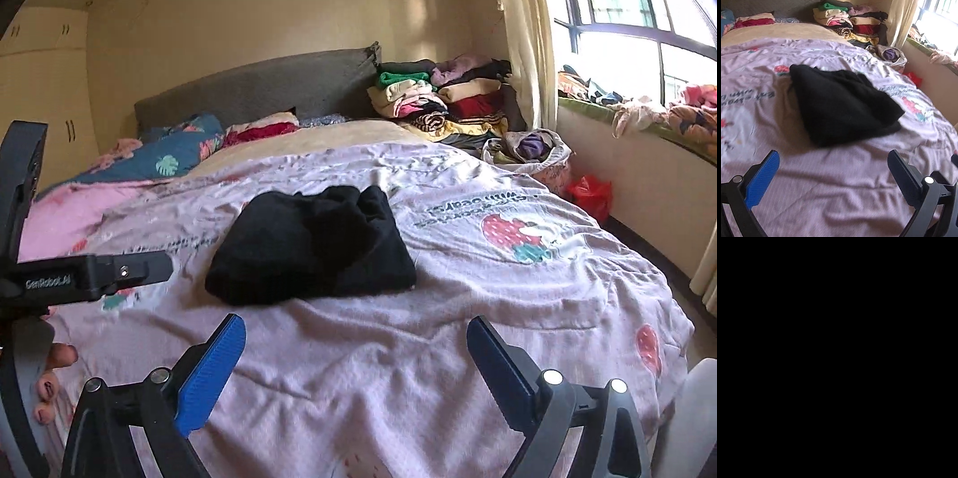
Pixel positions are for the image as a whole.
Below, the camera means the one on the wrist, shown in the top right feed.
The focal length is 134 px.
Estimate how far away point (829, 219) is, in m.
0.14
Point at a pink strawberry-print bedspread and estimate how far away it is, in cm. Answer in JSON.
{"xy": [746, 81], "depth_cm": 30.3}
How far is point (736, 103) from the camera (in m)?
0.24
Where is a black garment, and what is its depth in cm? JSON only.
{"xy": [844, 105], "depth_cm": 22.7}
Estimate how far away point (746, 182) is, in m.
0.06
